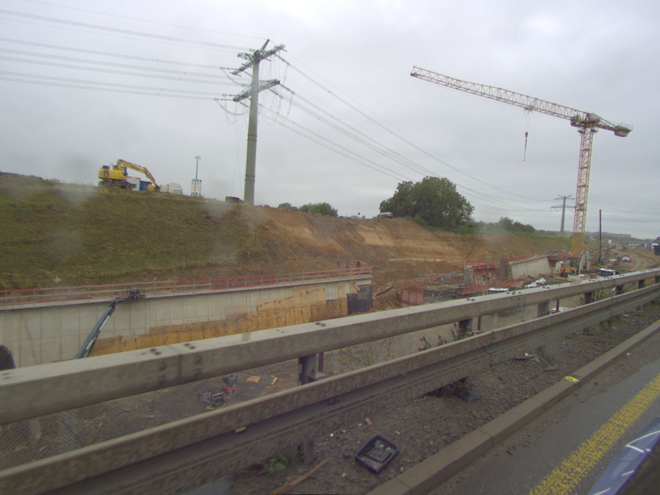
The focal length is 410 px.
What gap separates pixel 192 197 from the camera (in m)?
58.6

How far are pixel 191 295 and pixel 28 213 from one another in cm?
1821

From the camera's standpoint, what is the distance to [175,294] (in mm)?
37332

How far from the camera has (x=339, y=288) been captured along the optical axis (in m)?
52.1

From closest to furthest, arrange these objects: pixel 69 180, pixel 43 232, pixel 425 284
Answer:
pixel 43 232
pixel 69 180
pixel 425 284

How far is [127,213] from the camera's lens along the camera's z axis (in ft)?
151

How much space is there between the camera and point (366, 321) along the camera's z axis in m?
53.1

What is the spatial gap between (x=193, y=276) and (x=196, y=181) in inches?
949

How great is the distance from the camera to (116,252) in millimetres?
40156

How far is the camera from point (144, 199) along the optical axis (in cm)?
5008

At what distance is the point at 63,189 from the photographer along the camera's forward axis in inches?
1757

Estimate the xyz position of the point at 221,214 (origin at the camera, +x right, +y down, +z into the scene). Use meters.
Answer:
(-14.66, -4.32, 54.60)

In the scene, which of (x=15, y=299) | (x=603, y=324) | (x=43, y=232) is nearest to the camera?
(x=603, y=324)

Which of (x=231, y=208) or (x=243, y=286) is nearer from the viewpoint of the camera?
(x=243, y=286)

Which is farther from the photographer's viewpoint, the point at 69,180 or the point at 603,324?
the point at 69,180

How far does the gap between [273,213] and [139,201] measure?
93.1 feet

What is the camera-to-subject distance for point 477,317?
2106 inches

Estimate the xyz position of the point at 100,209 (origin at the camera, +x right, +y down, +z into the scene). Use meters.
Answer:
(-25.65, -4.07, 44.46)

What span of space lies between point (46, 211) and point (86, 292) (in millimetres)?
14064

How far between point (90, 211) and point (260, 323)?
22.1 metres

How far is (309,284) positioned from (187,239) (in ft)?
49.9

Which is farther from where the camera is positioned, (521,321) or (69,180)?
(69,180)

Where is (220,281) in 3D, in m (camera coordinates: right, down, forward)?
(-11.83, 3.47, 43.56)
